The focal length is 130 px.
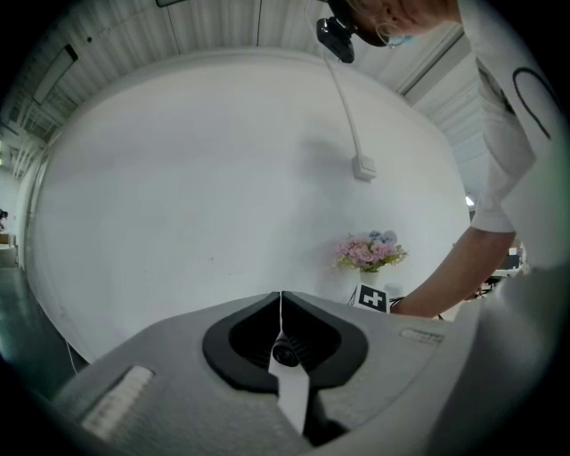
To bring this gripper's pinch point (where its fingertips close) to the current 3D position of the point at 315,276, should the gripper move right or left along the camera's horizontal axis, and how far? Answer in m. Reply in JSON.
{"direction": "right", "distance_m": 0.092}

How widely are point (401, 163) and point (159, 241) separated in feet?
3.69

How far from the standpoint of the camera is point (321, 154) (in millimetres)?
463

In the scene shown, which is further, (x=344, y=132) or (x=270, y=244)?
(x=344, y=132)

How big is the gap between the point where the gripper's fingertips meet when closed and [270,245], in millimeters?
286

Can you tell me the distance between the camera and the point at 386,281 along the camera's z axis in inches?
17.47

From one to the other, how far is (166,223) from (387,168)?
0.93 m

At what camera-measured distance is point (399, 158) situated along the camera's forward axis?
1.822ft

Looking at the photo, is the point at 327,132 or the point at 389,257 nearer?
the point at 389,257

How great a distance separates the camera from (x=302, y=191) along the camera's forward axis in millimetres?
430

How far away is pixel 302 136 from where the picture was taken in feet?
1.51

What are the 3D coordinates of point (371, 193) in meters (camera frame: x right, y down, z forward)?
(0.356, -0.135, 0.480)

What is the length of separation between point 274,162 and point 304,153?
0.387ft

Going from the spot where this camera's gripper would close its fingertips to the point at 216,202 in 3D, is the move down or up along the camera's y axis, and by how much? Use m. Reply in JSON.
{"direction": "up", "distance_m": 0.128}

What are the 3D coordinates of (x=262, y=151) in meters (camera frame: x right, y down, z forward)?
(-0.075, -0.261, 0.427)

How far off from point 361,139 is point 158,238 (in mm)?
903

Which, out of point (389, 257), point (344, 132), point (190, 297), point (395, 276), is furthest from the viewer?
point (344, 132)

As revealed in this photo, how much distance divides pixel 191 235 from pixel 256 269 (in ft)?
0.73

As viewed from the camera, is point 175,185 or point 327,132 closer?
point 175,185

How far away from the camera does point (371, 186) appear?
485 mm

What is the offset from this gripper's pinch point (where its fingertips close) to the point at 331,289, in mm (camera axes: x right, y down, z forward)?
(149, 150, 294)

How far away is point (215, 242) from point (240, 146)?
336mm

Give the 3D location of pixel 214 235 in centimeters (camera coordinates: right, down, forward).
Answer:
(-20.5, 2.5, 37.0)

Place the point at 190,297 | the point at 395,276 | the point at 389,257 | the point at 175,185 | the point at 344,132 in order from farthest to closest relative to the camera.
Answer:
the point at 344,132
the point at 395,276
the point at 175,185
the point at 190,297
the point at 389,257

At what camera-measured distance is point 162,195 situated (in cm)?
35.6

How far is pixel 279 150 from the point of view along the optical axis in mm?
437

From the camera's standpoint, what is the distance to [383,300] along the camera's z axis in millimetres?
192
